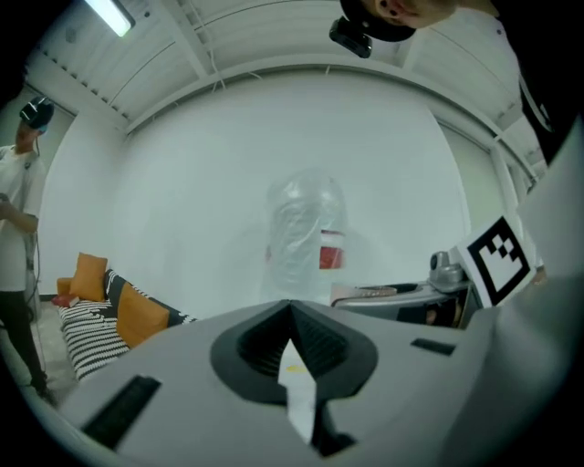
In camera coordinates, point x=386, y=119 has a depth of 75.3 cm.
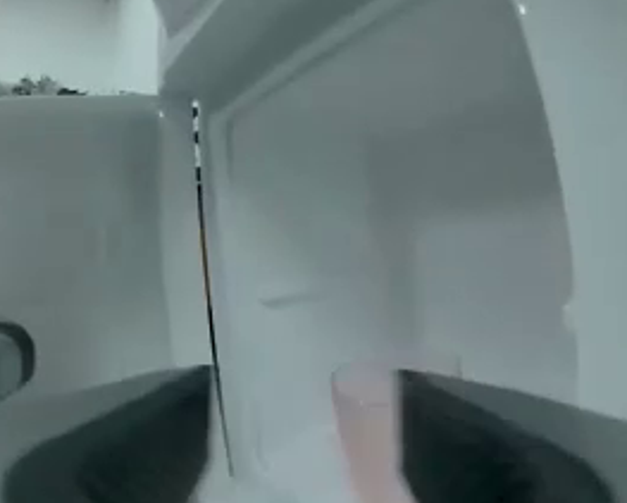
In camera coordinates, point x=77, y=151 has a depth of 25.4 cm.
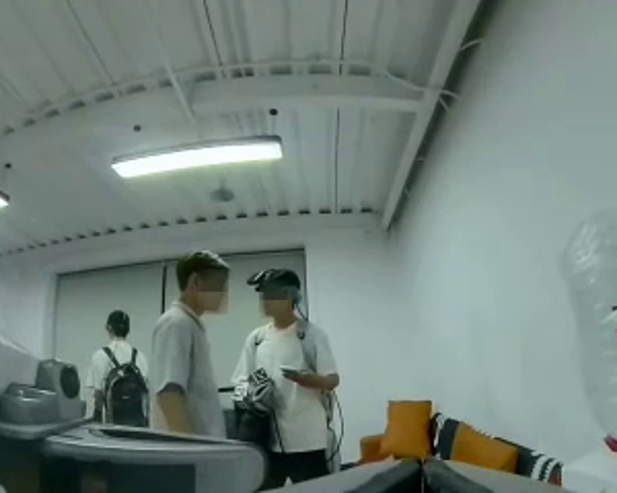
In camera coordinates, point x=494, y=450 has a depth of 96.9 cm.
